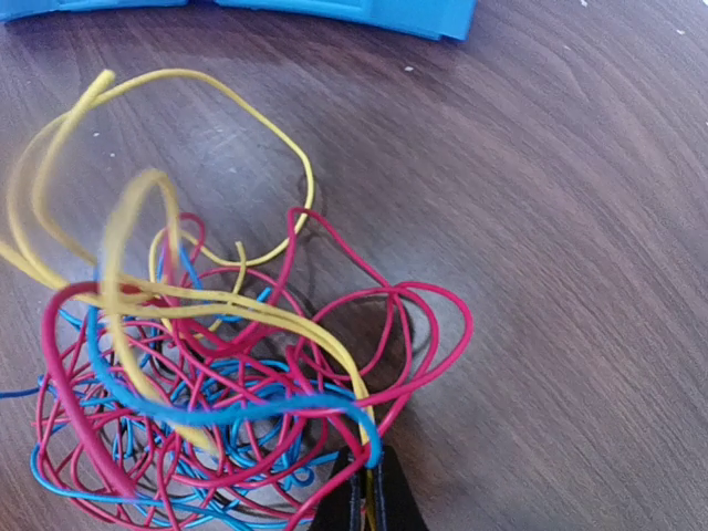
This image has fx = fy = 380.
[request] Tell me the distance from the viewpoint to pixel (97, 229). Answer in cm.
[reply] Approximately 14.6 cm.
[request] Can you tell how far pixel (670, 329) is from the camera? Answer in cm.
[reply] 12.5 cm from the camera.
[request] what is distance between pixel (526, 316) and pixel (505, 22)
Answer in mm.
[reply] I get 151 mm.
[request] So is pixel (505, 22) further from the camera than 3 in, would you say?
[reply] yes
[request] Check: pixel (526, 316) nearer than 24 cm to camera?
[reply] yes
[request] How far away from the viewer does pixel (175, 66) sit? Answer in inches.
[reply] Roughly 6.4 in.
